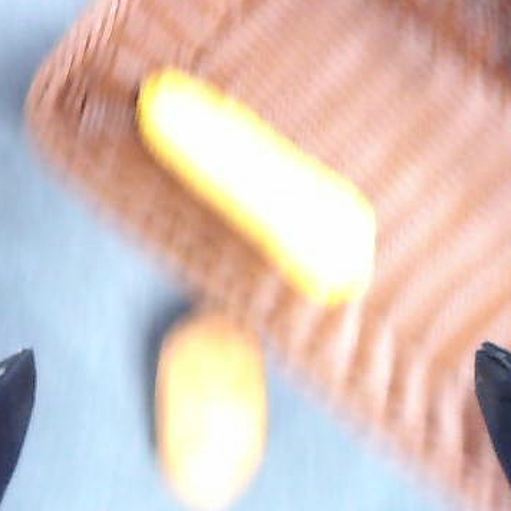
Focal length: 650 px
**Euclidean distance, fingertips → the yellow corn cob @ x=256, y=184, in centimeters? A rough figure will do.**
Approx. 19cm

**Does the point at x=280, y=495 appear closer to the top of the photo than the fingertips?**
No

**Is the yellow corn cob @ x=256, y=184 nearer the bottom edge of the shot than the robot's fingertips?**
No

